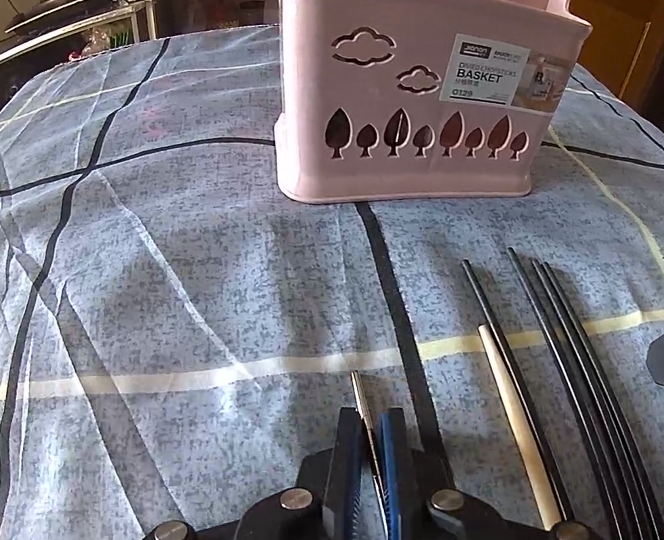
Input: Need depth of pixel (94, 217) from the camera. Give it in m. Round it. Reply in plain English.
Output: Approximately 0.19 m.
Input: depth of pixel (387, 103)
Give it in m. Round it. Reply in plain English.
Output: Roughly 0.17 m.
Input: Work out how far pixel (461, 79) is from the camera's viewpoint. Give it in m. Round it. Reply in plain English.
Output: Estimated at 0.16 m.
Input: is pixel (93, 100) more distant from the lens than pixel (329, 371)
Output: yes
Input: distance camera pixel (490, 407)
Give it in m. Round it. Reply in plain English.
Output: Close to 0.13 m.
Input: Work out how far pixel (371, 444) is from the camera's viewpoint. Give it in m. Round it. Reply in plain English.
Output: About 0.12 m from the camera.
